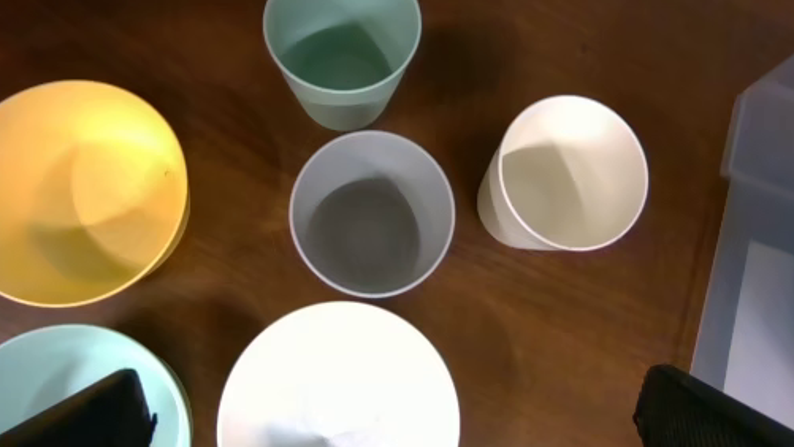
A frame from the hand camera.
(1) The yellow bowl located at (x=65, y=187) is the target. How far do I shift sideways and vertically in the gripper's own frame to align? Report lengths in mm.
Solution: Left 198 millimetres, down 47 millimetres.
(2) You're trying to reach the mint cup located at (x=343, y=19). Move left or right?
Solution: Left.
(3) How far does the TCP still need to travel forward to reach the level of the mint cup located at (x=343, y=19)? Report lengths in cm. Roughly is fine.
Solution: 25 centimetres.
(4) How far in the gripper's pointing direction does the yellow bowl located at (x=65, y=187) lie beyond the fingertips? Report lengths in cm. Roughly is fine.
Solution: 21 centimetres.
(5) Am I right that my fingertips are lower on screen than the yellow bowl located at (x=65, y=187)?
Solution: Yes.
